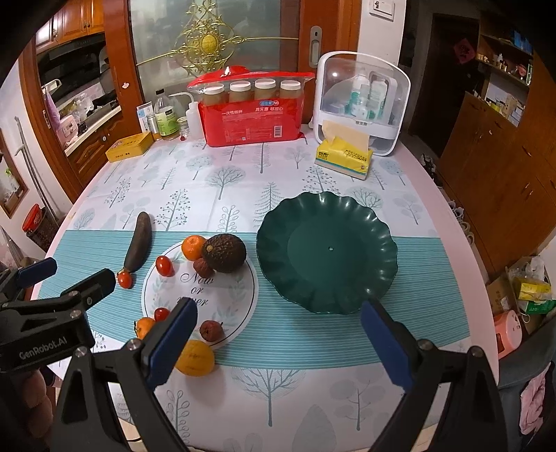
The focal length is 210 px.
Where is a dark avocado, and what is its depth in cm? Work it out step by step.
Position in the image: (225, 253)
Opposite edges: (206, 263), (243, 242)
Size in pixels = sqrt((243 - 206)**2 + (263 - 242)**2) = 43 px
Real size ~ 6.1 cm
Distance from the camera = focal length * real size / size in pixels = 210 * 6.1 / 43 = 29.8 cm
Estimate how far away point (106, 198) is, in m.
0.448
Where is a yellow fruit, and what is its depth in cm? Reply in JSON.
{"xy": [195, 361], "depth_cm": 20.4}
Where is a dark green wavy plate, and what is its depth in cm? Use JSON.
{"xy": [325, 250], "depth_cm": 34.8}
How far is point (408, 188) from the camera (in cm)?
46.9
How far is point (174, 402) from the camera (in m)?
0.201
